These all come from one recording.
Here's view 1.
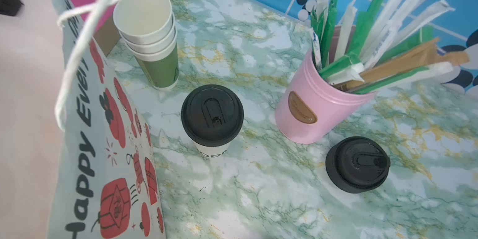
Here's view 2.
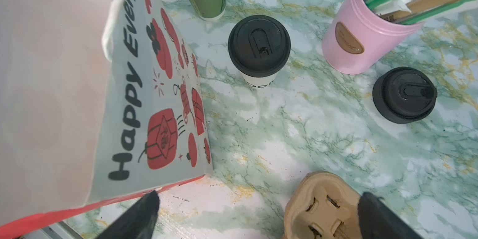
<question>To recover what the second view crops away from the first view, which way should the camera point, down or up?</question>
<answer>up</answer>
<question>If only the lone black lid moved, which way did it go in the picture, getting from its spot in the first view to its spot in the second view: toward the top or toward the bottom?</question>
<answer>toward the top</answer>
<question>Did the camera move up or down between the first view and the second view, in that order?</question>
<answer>down</answer>
